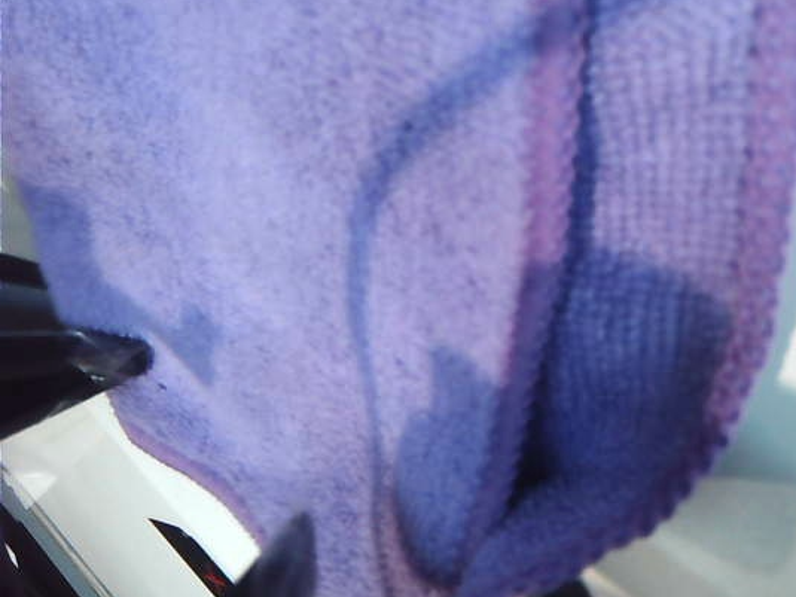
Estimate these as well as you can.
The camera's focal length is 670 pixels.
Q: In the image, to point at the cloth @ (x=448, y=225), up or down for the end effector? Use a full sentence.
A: For pointing at the cloth @ (x=448, y=225), the required shift in the wrist image is up.
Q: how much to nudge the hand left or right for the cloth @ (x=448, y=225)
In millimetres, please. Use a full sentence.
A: Taken left-right from the claw, the cloth @ (x=448, y=225) is located 4mm right.
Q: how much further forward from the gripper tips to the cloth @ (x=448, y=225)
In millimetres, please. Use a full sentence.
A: The cloth @ (x=448, y=225) lies ahead of the gripper tips, along the gripper axis, by 17mm.
